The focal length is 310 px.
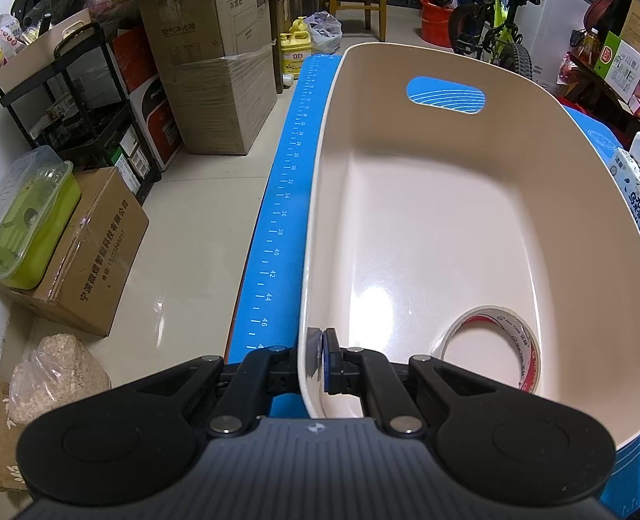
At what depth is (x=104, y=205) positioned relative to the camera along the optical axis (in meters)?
0.62

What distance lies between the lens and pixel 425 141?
11.30 inches

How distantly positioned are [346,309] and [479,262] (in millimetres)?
120

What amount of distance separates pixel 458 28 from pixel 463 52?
647 millimetres

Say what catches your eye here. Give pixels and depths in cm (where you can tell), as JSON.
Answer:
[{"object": "blue mat", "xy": [283, 224], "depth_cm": 25.1}, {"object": "cream plastic bin", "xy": [584, 165]}]

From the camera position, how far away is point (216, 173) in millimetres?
943

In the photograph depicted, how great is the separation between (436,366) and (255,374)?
0.183 ft

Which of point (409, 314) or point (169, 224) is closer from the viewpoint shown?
point (409, 314)

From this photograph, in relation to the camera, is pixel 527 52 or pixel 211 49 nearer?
pixel 527 52

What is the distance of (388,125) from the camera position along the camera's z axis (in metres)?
0.28

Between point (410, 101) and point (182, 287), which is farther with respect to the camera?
point (182, 287)

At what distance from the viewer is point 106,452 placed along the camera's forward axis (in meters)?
0.04

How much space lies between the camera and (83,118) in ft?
1.89

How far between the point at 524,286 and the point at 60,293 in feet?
2.56

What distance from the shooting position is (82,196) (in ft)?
1.97

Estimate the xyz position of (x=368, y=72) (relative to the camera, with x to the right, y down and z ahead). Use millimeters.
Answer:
(43, -167, 233)

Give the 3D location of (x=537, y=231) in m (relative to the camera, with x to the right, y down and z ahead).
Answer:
(0.200, -0.026, 0.229)

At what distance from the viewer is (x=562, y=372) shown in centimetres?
16.8
